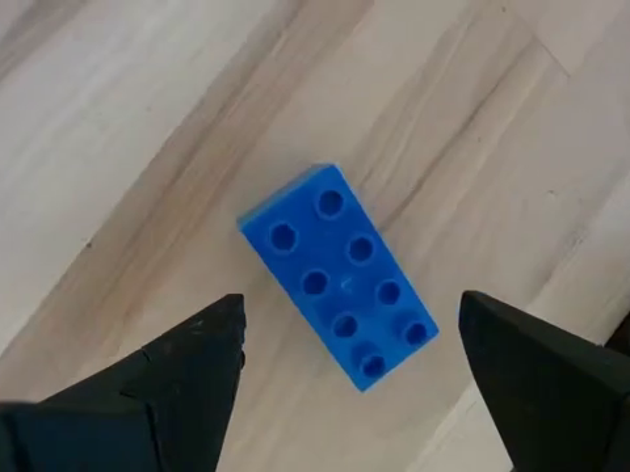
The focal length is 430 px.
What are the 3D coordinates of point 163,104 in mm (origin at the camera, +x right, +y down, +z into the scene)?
(-44, -38, 122)

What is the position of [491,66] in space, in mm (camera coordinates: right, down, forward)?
(60, -57, 144)

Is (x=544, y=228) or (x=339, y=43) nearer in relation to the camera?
(x=339, y=43)

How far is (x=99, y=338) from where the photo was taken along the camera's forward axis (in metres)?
0.129

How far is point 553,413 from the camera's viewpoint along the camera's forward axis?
69 mm

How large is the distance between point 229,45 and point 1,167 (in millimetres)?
72

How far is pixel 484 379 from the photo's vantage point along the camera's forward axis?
0.299ft

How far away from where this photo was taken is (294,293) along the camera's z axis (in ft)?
0.396

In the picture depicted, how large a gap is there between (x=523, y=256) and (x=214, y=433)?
0.426 feet

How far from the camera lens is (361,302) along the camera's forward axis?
12.5 centimetres

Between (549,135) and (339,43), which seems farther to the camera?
(549,135)

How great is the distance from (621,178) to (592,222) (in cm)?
2.0

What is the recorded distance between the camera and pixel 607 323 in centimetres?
17.5

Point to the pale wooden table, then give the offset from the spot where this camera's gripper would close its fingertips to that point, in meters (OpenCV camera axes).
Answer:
(87, 197), offset (-0.075, -0.032, 0.013)

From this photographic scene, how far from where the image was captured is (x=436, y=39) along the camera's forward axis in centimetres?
13.8

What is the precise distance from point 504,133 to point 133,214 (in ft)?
0.415

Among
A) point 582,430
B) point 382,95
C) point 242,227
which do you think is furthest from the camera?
point 382,95

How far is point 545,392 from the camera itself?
0.071 m
